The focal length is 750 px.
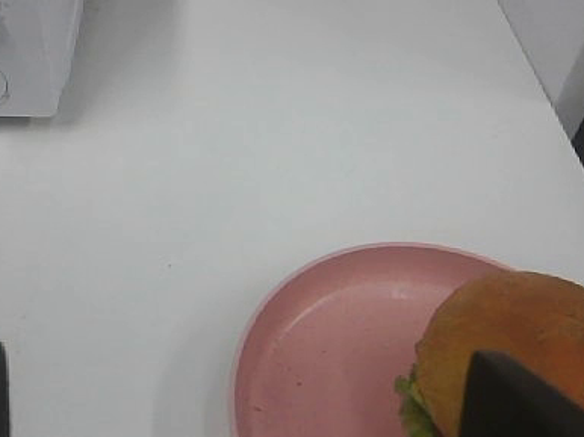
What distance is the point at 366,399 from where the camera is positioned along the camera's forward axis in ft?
1.235

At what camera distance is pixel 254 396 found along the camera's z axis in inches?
14.51

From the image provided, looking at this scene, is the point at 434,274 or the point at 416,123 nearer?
the point at 434,274

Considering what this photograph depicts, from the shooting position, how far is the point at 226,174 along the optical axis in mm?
494

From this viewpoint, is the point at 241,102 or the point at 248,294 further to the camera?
the point at 241,102

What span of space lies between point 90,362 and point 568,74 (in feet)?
1.315

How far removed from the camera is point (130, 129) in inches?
20.38

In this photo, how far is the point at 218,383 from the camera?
38.4 cm

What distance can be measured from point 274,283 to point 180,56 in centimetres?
23.2

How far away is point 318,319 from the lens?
1.321ft

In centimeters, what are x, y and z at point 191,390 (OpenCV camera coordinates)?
(-5.1, 8.7, 38.0)

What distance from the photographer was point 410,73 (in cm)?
59.0

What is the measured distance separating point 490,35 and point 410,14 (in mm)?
68

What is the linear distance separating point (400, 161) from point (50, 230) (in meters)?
0.234

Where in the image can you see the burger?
[546, 368]

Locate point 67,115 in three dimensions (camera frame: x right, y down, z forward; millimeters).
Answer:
(-158, -72, 522)

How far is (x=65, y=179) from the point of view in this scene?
47.7 cm

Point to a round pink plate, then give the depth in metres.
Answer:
(319, 413), 0.369 metres

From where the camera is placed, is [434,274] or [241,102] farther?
[241,102]
